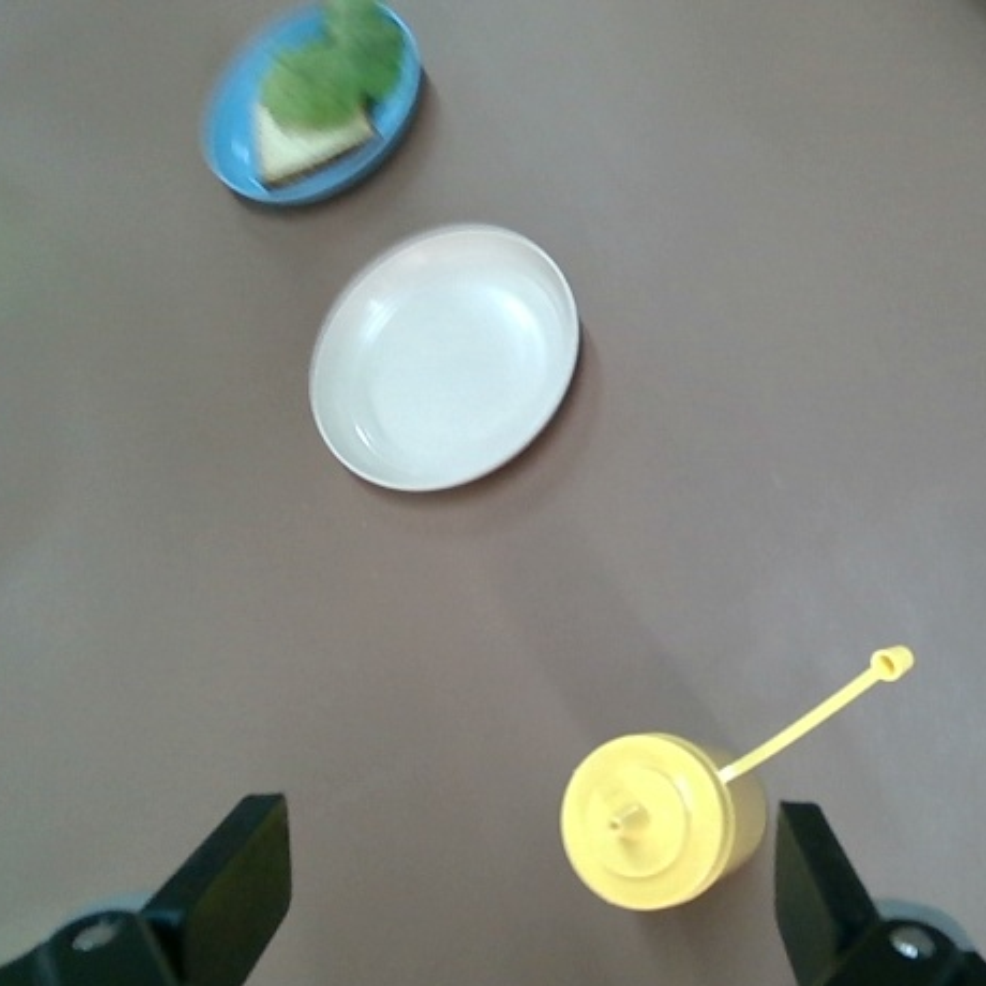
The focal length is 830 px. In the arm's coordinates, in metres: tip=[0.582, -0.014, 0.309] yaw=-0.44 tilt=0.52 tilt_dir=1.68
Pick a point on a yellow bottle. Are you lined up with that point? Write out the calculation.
Yellow bottle: pixel (656, 822)
Spot straight below the gripper: (675, 807)
Error right in the picture ≈ -0.007 m
Error up in the picture ≈ -0.004 m
Picture right, in the arm's axes = (cos(yaw), sin(yaw)) = (cos(-0.44), sin(-0.44)) = (0.905, -0.426)
Picture up, in the arm's axes = (-sin(yaw), cos(yaw)) = (0.426, 0.905)
Move = error right * picture right + error up * picture up = -0.007 * (0.905, -0.426) + (-0.004) * (0.426, 0.905) = (-0.008, -0.001) m
New position = tip + move = (0.582, -0.014) + (-0.008, -0.001) = (0.574, -0.015) m
Length of the move = sqrt((-0.008)^2 + (-0.001)^2) = 0.008 m
Lined up (within 0.02 m)? 0.008 < 0.02, so yes
